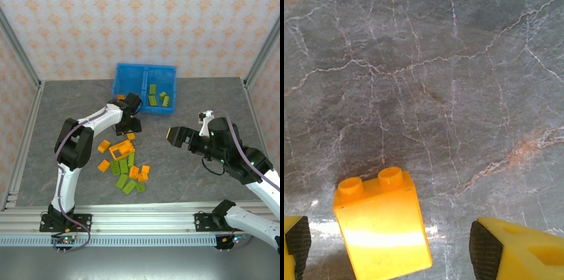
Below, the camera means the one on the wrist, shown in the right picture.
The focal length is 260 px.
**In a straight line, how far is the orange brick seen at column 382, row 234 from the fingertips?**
Around 7 mm, I'd say.

